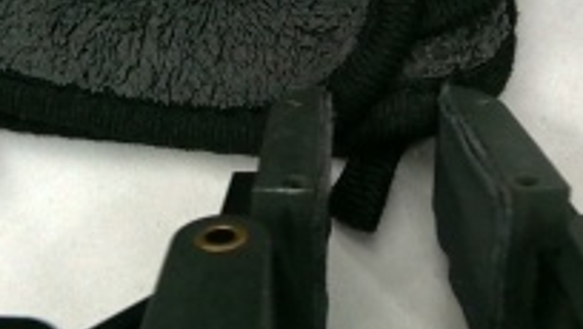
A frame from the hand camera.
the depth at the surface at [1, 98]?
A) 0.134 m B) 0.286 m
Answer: A
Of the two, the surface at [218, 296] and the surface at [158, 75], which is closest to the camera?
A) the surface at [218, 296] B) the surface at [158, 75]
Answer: A
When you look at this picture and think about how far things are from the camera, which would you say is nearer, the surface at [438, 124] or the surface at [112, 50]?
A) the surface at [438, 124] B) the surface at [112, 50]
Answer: A
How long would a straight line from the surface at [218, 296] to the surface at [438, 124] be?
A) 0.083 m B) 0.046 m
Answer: B
